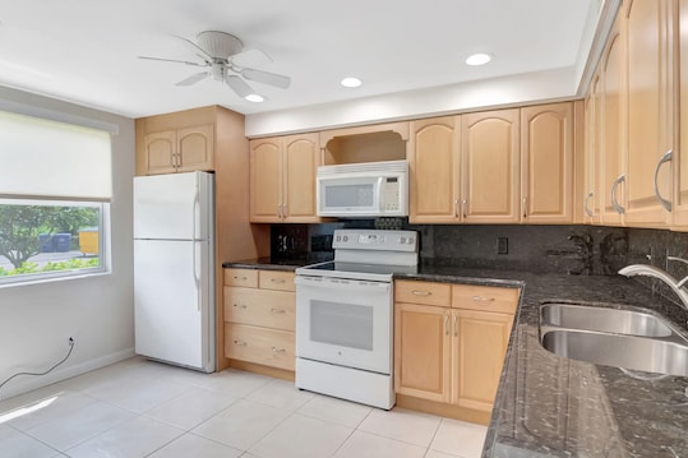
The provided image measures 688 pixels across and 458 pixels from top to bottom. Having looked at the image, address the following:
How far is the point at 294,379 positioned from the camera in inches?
120

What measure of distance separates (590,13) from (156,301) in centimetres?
370

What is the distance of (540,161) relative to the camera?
2394 millimetres

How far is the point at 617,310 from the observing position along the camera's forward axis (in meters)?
1.55

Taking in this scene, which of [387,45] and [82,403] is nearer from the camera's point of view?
[387,45]

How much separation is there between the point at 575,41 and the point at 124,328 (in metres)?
4.20

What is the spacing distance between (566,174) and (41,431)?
3.71m

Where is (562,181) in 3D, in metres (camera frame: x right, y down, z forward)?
(1.47, -0.32, 2.35)

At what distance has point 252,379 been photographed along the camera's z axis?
3.10m

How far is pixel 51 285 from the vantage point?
3069 mm

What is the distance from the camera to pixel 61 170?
3.08 m

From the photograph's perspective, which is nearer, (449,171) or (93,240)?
(449,171)

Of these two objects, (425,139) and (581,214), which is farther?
(425,139)

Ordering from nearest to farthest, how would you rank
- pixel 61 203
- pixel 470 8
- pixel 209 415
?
pixel 470 8, pixel 209 415, pixel 61 203

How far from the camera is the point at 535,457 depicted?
1.93 ft

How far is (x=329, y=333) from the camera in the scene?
2731 mm

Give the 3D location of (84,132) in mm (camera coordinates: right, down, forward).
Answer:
(-2202, -834, 3227)

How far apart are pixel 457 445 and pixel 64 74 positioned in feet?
11.3

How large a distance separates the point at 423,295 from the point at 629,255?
138 cm

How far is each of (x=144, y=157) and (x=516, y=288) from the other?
11.1 ft

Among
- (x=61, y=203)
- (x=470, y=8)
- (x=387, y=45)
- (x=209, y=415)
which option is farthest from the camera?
(x=61, y=203)

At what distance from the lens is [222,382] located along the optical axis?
120 inches

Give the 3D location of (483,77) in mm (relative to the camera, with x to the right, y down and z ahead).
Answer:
(975, -1060, 2452)
